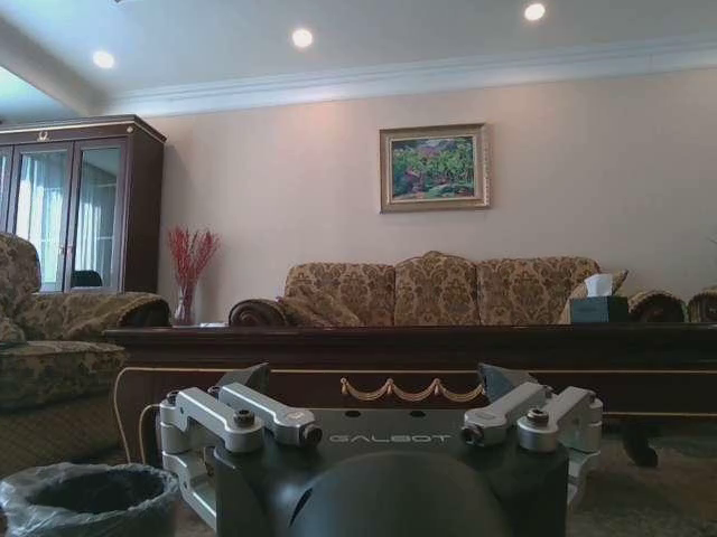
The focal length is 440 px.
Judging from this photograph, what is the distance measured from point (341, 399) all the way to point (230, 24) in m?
2.799

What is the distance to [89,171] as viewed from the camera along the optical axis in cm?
323.9

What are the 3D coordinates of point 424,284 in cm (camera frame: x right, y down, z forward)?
(45.7, 8.5, 284.3)

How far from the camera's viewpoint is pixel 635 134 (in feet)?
9.960

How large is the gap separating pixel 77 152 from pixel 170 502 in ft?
11.046

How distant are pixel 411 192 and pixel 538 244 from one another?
96.1 centimetres

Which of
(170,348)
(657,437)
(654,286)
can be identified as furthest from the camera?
(654,286)

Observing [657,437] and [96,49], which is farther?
[96,49]

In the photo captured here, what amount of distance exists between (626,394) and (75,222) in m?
3.510

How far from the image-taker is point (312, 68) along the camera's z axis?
11.150 ft

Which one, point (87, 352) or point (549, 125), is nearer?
point (87, 352)

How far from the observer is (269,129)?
3482 mm

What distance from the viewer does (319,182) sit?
3.357m

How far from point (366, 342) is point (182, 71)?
3.248 metres

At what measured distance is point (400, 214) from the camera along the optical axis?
10.602 ft

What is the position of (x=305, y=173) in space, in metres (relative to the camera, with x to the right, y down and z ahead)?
(-0.371, -0.755, 3.385)

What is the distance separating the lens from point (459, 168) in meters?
3.195

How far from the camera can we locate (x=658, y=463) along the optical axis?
155.0 cm

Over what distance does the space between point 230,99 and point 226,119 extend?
6.68 inches

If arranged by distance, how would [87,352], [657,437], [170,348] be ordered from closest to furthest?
[170,348] < [87,352] < [657,437]

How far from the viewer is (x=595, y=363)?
96.3 centimetres

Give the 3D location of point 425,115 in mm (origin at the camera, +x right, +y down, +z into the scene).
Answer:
(540, -1177, 3297)

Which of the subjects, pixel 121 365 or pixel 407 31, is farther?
pixel 407 31
